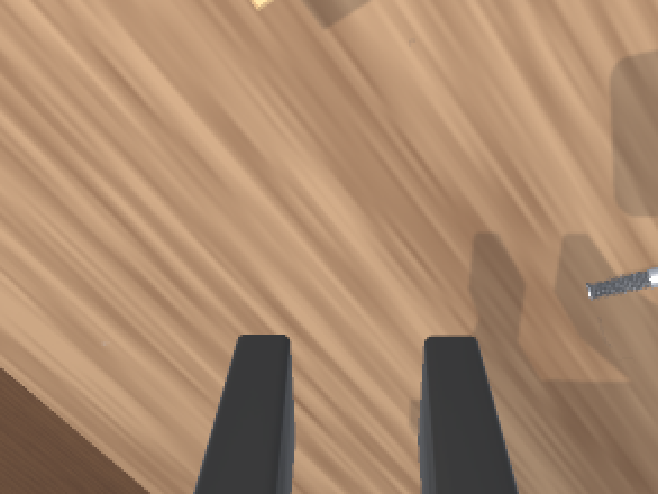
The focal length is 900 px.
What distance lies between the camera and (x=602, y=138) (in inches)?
10.07

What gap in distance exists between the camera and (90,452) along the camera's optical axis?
178.0 centimetres

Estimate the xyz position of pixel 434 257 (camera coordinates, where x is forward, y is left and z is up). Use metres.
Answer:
(0.285, -0.033, -0.003)

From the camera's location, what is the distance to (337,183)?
270 millimetres

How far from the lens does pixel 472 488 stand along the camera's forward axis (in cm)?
8.9

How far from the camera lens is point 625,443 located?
0.332 meters

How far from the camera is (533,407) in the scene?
32.4 cm

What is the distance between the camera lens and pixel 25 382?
1.080ft

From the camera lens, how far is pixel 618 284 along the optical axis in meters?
0.277

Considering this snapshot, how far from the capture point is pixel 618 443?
0.332 m

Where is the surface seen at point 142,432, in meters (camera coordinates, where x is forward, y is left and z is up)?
(0.342, 0.069, -0.068)

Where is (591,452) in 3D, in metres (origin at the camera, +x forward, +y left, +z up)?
(0.336, -0.097, -0.075)
